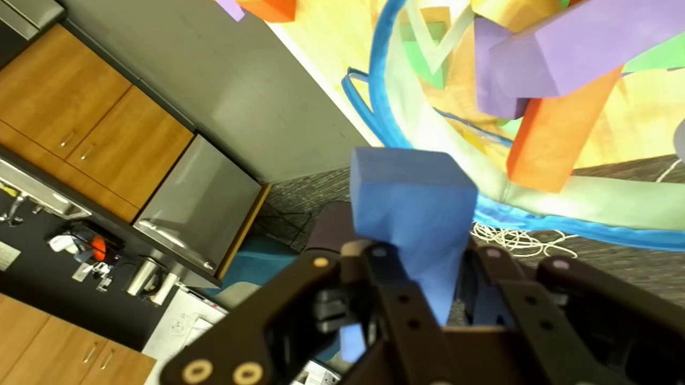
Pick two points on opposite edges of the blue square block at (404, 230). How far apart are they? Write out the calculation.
True span ≈ 4.0 cm
Edge pixels: (353, 221), (466, 243)
Span in pixels = √((466 - 353)² + (243 - 221)²) = 115 px
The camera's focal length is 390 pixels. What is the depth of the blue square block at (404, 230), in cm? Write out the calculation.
Depth = focal length · true span / span in pixels = 390 · 4.0 / 115 = 13.6 cm
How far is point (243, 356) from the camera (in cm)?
8.3
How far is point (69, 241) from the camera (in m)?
2.391
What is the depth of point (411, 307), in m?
0.092
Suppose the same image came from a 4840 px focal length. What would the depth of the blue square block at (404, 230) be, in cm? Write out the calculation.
Depth = focal length · true span / span in pixels = 4840 · 4.0 / 115 = 168.3 cm
